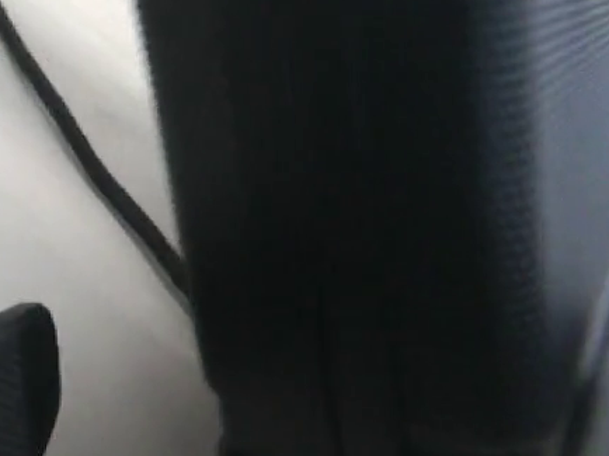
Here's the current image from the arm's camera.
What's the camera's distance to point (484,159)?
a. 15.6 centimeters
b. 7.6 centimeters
b. 7.6 centimeters
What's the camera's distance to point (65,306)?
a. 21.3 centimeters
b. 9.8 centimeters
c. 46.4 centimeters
a. 21.3 centimeters
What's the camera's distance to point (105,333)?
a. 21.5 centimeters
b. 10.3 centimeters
a. 21.5 centimeters
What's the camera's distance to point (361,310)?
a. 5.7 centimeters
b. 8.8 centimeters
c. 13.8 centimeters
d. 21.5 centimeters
b. 8.8 centimeters
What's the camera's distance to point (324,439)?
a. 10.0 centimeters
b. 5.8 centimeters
a. 10.0 centimeters
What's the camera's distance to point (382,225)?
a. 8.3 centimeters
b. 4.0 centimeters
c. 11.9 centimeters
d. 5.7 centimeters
a. 8.3 centimeters
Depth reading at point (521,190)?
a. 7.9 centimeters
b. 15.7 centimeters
a. 7.9 centimeters
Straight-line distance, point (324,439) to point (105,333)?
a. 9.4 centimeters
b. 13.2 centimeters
b. 13.2 centimeters
